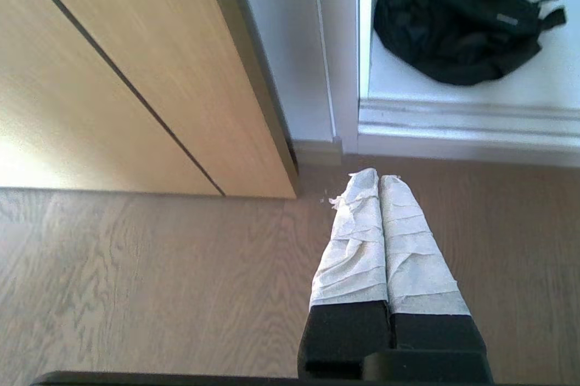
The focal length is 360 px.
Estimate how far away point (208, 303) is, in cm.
69.1
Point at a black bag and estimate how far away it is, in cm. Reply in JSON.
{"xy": [463, 37], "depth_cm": 71.3}
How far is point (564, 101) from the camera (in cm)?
76.5
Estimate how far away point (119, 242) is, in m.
0.745
